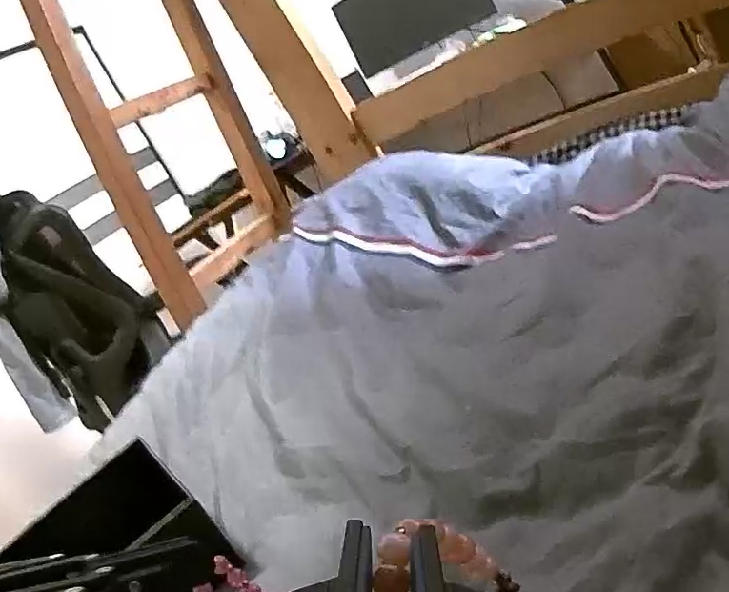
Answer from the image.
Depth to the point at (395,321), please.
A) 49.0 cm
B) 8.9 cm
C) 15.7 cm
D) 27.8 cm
A) 49.0 cm
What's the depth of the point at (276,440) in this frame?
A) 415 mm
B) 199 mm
A) 415 mm
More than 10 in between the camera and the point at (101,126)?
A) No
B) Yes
B) Yes
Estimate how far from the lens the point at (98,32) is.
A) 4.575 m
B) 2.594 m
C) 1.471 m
B) 2.594 m
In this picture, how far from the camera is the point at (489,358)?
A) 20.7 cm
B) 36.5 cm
B) 36.5 cm
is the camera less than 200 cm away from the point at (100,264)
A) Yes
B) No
A) Yes
